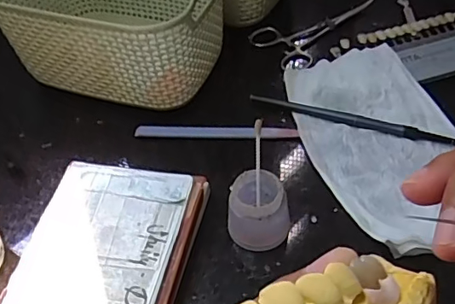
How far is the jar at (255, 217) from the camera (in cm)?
31.4
